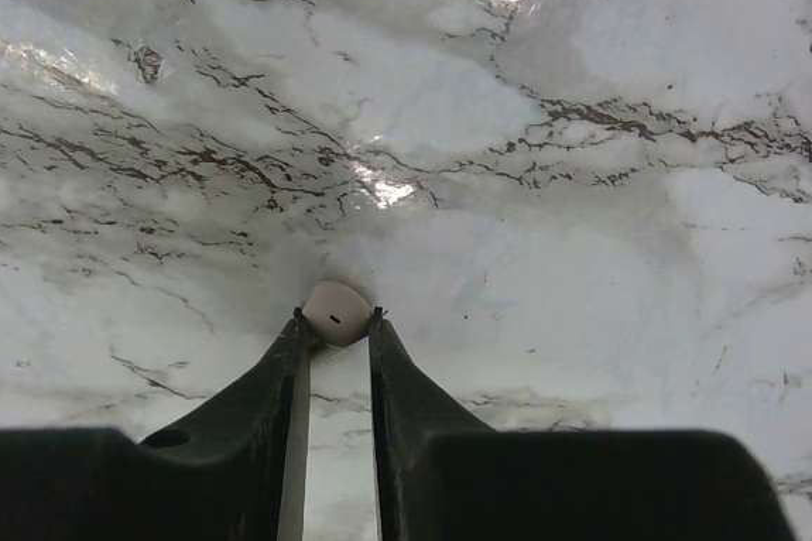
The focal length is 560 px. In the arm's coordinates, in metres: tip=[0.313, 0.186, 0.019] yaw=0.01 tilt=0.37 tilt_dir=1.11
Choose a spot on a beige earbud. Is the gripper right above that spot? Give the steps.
Beige earbud: at (336, 312)
Spot straight below the gripper: (341, 328)
Error right in the image: about -0.001 m
Error up in the image: about 0.005 m
Image right, in the arm's axes = (cos(yaw), sin(yaw)) = (cos(0.01), sin(0.01)) = (1.000, 0.010)
Image up, in the arm's axes = (-sin(yaw), cos(yaw)) = (-0.010, 1.000)
Move = error right * image right + error up * image up = -0.001 * (1.000, 0.010) + 0.005 * (-0.010, 1.000) = (-0.001, 0.005) m
New position = tip + move = (0.313, 0.186) + (-0.001, 0.005) = (0.312, 0.191) m
Distance to move = sqrt((-0.001)^2 + 0.005^2) = 0.005 m
Lined up (within 0.02 m)? 0.005 < 0.02, so yes
